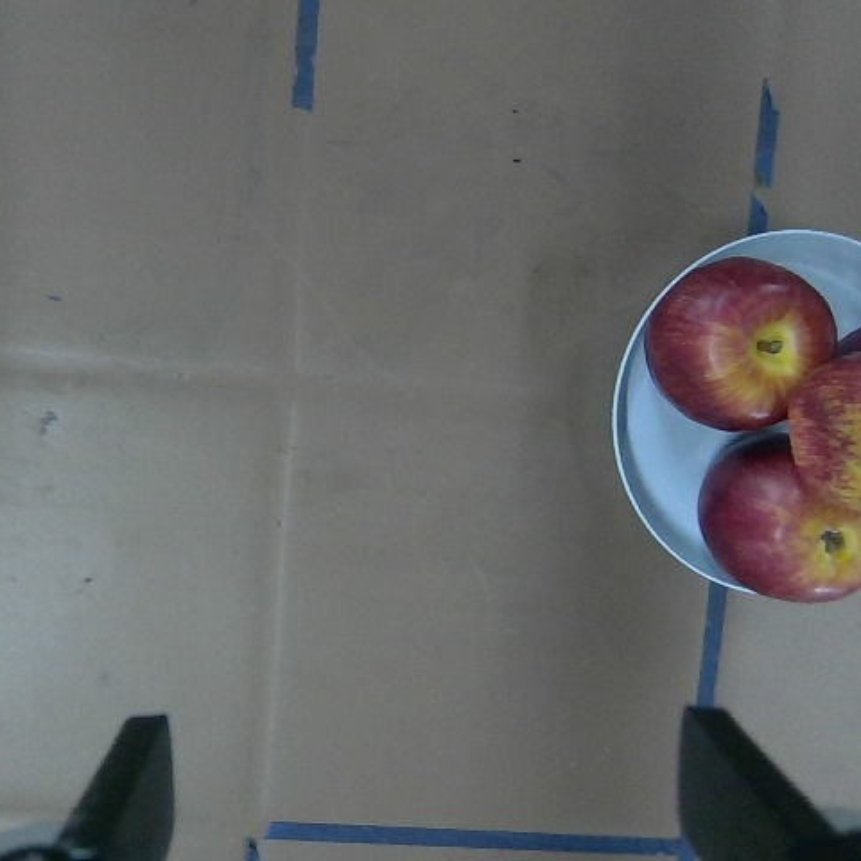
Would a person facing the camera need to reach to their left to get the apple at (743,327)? yes
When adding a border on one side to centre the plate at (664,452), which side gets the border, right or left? right
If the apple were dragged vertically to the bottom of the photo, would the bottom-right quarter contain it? yes
